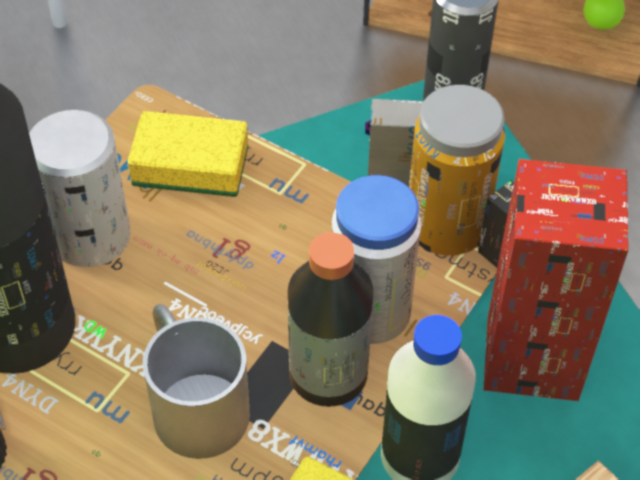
Estimate the distance that separates the bottle at pixel <427, 403> and the sponge at pixel <188, 154>. Report lengths in m. Just the number. -> 0.345
Tell me which of the jar at pixel <383, 246> and the spot at pixel <363, 16> is more distant from the lens. -> spot at pixel <363, 16>
How far into the scene is the spot at pixel <1, 293>, counting from the camera in m? Just the number. -> 0.918
how far is it the jar at pixel <383, 246> to the can at pixel <82, 186>
Report lengths in m. Just the number. -> 0.233
How much is the distance from the spot at pixel <560, 150> to the spot at pixel <1, 293> in m? Just the number. -> 1.559
Tell me the distance from the viewpoint to the bottle at pixel <427, 403>. Report lengths in m. Just the number. -> 0.855
please estimate depth for the spot at pixel <560, 150>
Report lengths in m. Just the number. -> 2.323
What depth would a depth sensor at the camera report for the can at pixel <82, 186> in m? Just the number. -> 0.977
